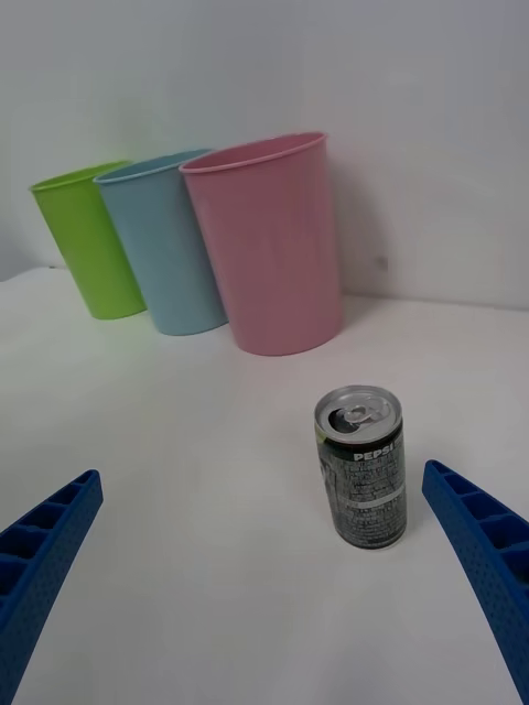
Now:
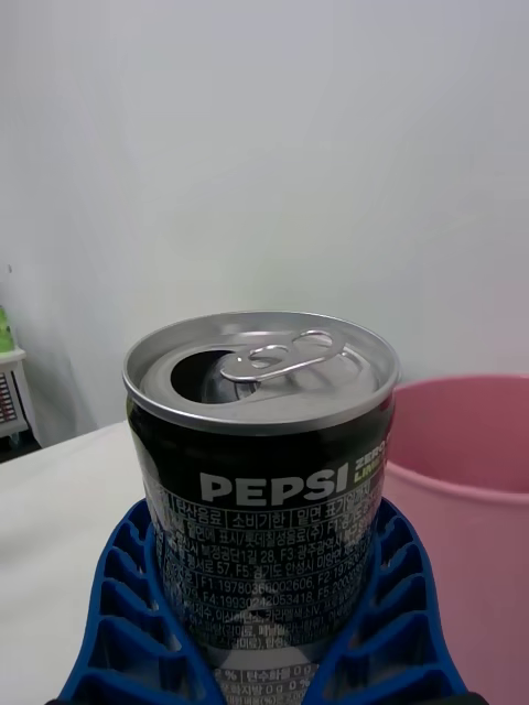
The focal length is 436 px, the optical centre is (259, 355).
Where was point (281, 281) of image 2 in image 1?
[130, 109]
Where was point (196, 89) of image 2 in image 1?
out of view
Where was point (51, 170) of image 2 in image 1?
out of view
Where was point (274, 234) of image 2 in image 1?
[117, 67]
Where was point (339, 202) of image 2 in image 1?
[160, 33]
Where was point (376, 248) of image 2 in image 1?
[191, 69]
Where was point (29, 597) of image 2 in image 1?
out of view
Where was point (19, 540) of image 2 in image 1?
out of view
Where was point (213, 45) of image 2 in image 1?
out of view
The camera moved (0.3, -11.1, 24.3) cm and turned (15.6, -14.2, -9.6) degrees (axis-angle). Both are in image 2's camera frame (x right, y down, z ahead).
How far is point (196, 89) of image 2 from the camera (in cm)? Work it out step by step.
Match in image 1: out of view, so can't triangulate
Depth by eye ≈ 56.3 cm
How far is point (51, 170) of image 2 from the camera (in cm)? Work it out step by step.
Match in image 1: out of view, so can't triangulate
Depth by eye ≈ 110.3 cm
